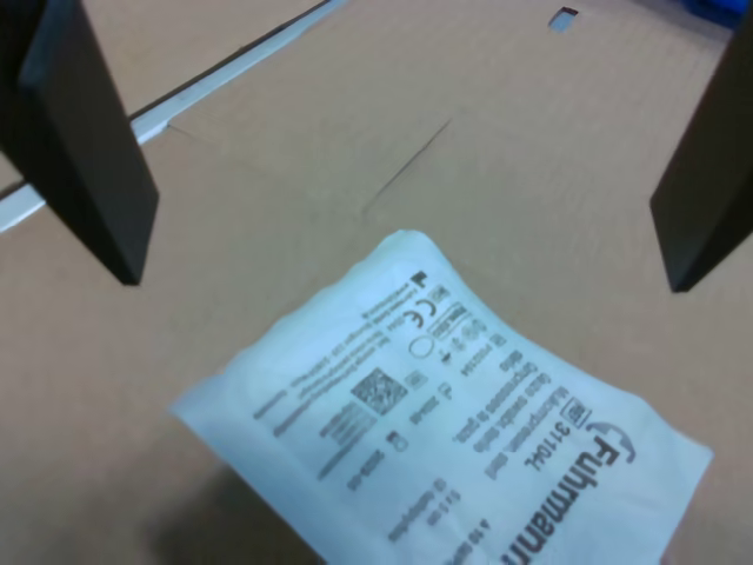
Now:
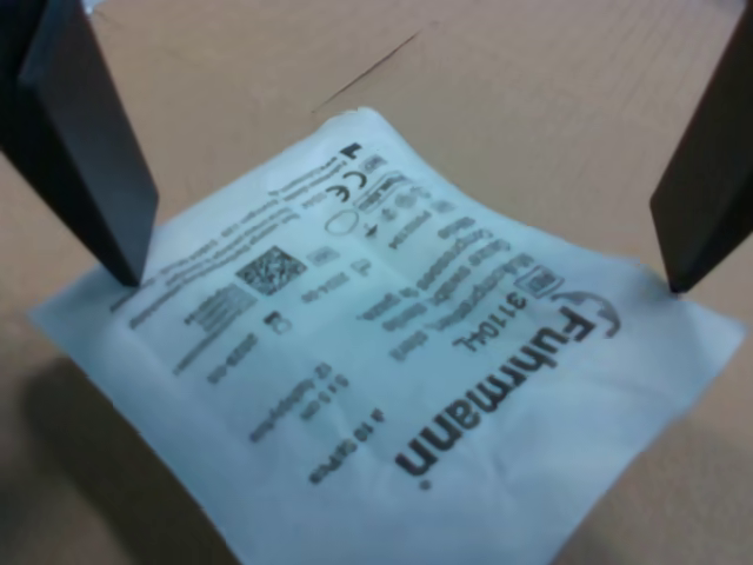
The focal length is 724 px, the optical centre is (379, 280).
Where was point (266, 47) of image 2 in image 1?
[319, 150]
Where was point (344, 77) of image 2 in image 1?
[386, 172]
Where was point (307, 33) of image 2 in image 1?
[353, 132]
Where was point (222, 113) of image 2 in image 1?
[289, 218]
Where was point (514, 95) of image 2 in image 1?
[534, 178]
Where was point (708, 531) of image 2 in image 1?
out of view
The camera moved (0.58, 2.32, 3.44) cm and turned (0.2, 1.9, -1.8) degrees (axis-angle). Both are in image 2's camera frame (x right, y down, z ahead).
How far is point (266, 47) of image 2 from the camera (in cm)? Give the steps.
Same point in image 1: (319, 150)
Lens distortion: small
Corrected for the turn = (319, 150) rotated by (-0.2, -1.9, 1.8) degrees = (299, 150)
Parallax in y = 150 - 47 = 103 px
Pixels from centre = 150 - 280 = -130 px
Depth = (focal length × move down - pixels from centre × move ahead) / parallax = (724 × 2.32 - (-130) × 3.44) / 103 = (1679.68 - (-447.2)) / 103 = 2126.88 / 103 = 20.6 cm
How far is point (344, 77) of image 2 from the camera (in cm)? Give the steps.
Same point in image 1: (386, 172)
Lens distortion: small
Corrected for the turn = (386, 172) rotated by (-0.2, -1.9, 1.8) degrees = (365, 174)
Parallax in y = 174 - 77 = 97 px
Pixels from centre = 174 - 280 = -106 px
Depth = (focal length × move down - pixels from centre × move ahead) / parallax = (724 × 2.32 - (-106) × 3.44) / 97 = (1679.68 - (-364.64)) / 97 = 2044.32 / 97 = 21.1 cm
